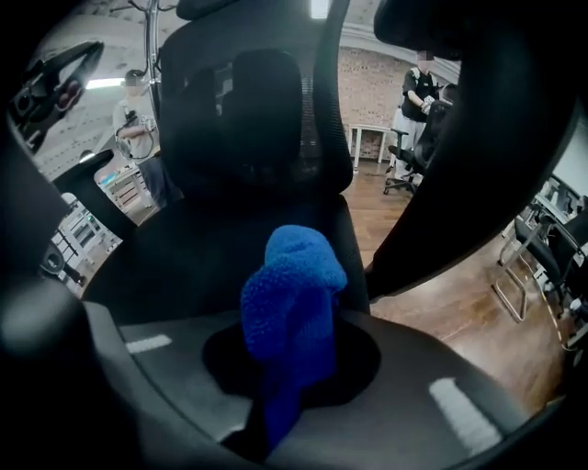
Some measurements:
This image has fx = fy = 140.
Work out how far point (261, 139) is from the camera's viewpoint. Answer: 228 mm
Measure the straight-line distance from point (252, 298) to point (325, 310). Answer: 37 mm
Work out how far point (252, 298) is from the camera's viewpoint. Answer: 61 mm
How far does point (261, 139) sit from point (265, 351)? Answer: 297 mm
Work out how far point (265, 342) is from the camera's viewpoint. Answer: 57 mm
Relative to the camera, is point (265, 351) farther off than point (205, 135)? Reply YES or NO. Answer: NO
